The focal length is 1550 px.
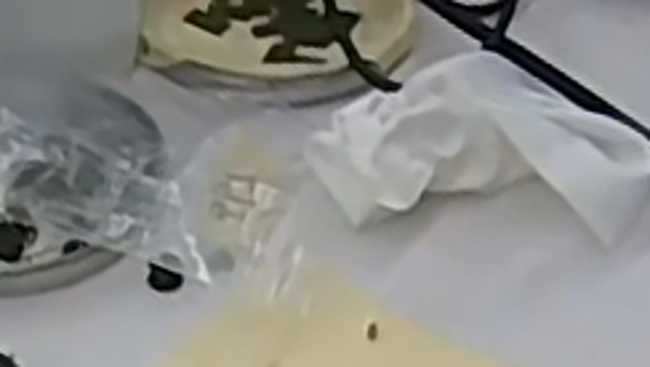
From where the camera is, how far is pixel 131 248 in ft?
1.180

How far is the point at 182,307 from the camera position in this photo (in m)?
0.358

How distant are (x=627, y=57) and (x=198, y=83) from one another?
12.7 cm

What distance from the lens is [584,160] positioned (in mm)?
398

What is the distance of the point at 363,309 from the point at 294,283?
18 mm

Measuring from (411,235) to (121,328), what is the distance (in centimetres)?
8.0

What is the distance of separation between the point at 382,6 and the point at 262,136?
0.260 feet

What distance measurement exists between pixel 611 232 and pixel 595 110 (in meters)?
0.037

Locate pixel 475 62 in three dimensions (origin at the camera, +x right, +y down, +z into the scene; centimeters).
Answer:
(4.0, -3.3, 41.7)

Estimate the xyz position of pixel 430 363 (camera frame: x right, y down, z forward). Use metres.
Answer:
(0.024, 0.041, 0.355)

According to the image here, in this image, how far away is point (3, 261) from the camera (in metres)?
0.372

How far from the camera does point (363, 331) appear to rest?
0.358 metres

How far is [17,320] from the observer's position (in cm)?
35.7

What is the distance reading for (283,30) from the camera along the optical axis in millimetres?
455

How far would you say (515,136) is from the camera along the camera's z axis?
1.279 ft

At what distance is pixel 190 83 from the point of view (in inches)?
16.70

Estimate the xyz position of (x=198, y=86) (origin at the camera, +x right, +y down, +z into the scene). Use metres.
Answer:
(-0.035, -0.027, 0.422)
